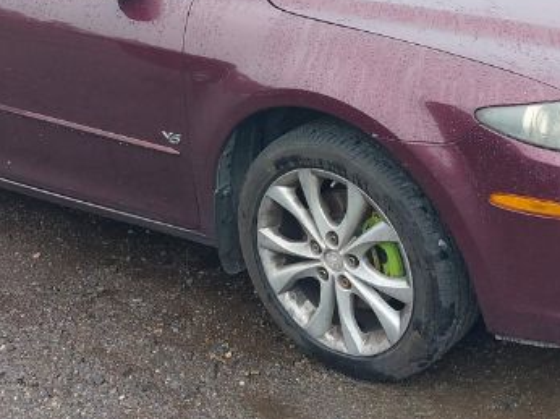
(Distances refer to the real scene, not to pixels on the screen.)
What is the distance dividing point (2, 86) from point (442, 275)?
1.84 metres

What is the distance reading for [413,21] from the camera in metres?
3.14

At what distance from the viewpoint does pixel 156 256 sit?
14.6ft

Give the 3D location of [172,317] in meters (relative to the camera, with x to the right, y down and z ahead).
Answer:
(-0.35, 0.36, 3.98)

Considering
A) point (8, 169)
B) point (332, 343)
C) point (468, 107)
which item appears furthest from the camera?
point (8, 169)

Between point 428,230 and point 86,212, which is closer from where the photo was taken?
point 428,230

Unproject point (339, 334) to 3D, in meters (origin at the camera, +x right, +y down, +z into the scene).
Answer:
(0.17, 0.36, 3.50)

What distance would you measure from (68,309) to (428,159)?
5.32 ft

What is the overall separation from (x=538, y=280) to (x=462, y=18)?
0.72 metres

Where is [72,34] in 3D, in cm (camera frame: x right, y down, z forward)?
(-67, -57, 383)

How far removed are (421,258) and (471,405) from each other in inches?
18.7

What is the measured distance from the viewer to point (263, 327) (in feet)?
12.7

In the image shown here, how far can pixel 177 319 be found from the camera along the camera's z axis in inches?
156

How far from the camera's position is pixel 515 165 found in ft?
9.51

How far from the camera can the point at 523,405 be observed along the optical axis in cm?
330

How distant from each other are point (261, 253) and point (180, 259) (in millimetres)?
895

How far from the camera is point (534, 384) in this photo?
11.1 ft

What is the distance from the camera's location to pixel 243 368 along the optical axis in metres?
3.64

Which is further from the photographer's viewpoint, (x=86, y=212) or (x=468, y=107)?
(x=86, y=212)

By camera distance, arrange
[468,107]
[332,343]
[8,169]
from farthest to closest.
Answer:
[8,169] > [332,343] > [468,107]

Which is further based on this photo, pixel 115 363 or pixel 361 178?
pixel 115 363

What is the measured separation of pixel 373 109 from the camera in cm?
309

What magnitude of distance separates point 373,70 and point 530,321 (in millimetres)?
767
